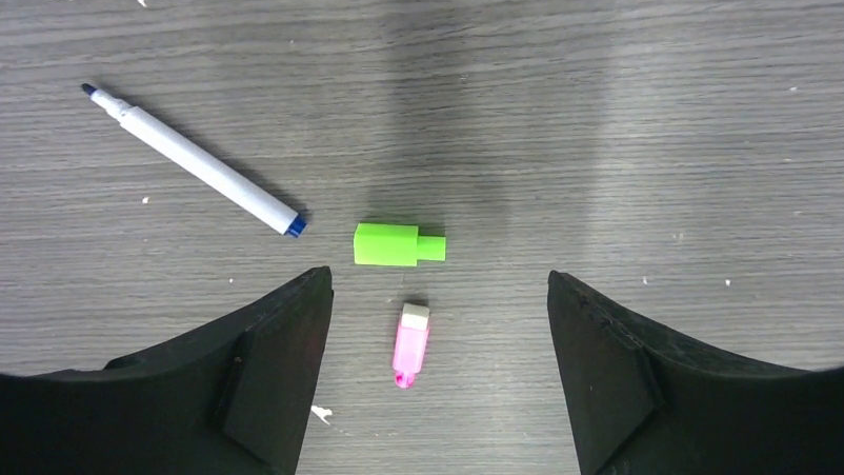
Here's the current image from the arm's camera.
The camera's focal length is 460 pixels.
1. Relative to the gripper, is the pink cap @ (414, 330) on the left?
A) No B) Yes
B) Yes
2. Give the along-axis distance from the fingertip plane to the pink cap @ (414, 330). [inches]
0.2 inches
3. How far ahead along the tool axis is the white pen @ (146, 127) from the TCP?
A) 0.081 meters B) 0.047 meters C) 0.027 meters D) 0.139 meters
B) 0.047 meters
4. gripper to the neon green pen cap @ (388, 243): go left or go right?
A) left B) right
A) left
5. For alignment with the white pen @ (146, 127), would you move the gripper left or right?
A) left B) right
A) left
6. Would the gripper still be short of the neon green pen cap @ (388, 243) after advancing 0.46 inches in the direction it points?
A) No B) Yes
B) Yes
